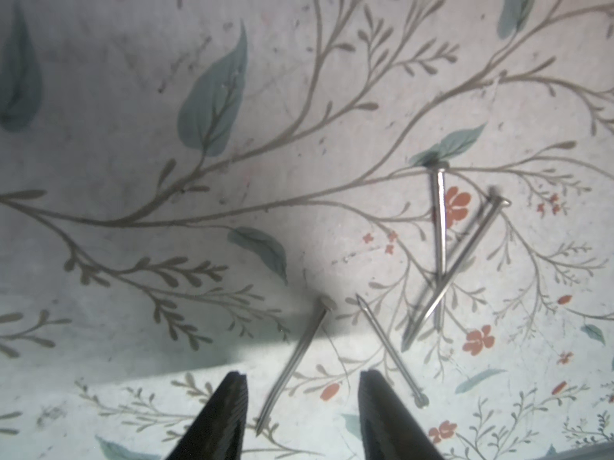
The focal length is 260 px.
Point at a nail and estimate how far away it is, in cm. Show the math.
Location: (497, 201)
Edge pixels: (408, 348), (502, 196)
Size in pixels = sqrt((502 - 408)^2 + (348 - 196)^2) = 179 px
Actual size ≈ 7.0 cm
Depth = focal length * actual size / size in pixels = 260 * 7.0 / 179 = 10.2 cm
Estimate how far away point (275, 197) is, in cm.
8.5
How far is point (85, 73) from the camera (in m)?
0.064
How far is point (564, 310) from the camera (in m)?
0.136
